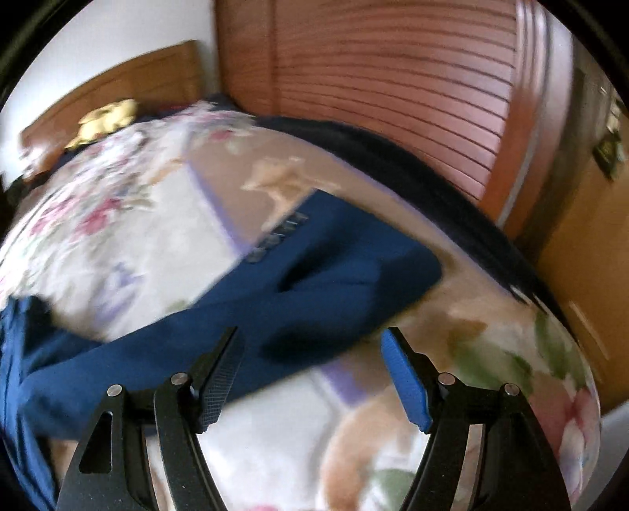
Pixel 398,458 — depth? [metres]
Its depth is about 0.10 metres.
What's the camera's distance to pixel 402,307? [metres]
Maybe 0.15 metres.
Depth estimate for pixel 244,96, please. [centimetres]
Somewhere near 78 centimetres.
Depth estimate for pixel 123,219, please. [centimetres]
The depth is 28 centimetres.
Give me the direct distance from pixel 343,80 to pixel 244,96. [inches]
It comes to 25 inches.
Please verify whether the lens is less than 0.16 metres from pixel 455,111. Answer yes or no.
no
